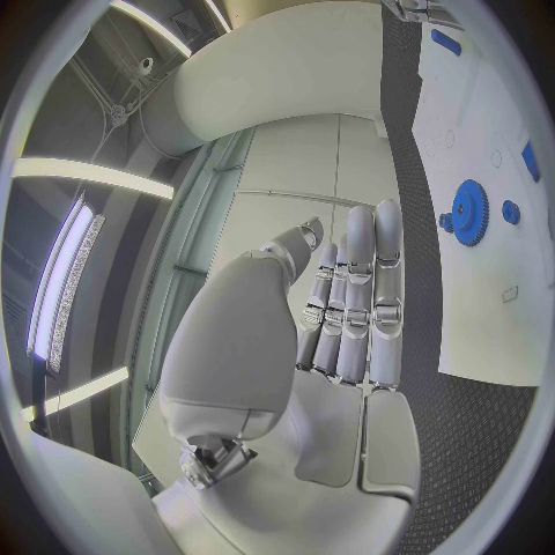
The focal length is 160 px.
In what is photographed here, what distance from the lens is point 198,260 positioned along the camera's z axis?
1.530 meters

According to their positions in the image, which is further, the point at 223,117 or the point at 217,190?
the point at 217,190

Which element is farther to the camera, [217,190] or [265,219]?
[217,190]

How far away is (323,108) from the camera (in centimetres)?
106.9

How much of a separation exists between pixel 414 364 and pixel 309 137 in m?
1.683

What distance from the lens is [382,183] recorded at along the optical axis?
3.430ft

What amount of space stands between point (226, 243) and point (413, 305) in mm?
1306

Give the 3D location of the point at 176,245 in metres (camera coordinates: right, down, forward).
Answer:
(-1.148, -0.296, 1.494)

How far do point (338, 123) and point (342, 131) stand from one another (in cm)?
13.0

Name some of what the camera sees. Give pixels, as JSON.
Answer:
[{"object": "gear", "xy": [471, 212]}]

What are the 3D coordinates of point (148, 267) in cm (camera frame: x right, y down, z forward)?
(-123.7, -8.7, 116.7)

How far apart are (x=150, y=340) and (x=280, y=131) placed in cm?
225.4

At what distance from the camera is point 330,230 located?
108.8 centimetres

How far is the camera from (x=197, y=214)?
1.680 meters

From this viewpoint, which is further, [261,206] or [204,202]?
[204,202]

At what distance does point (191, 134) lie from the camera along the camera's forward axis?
1280mm

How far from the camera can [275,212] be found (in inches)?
48.33

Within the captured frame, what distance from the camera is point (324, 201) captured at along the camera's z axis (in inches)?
45.13
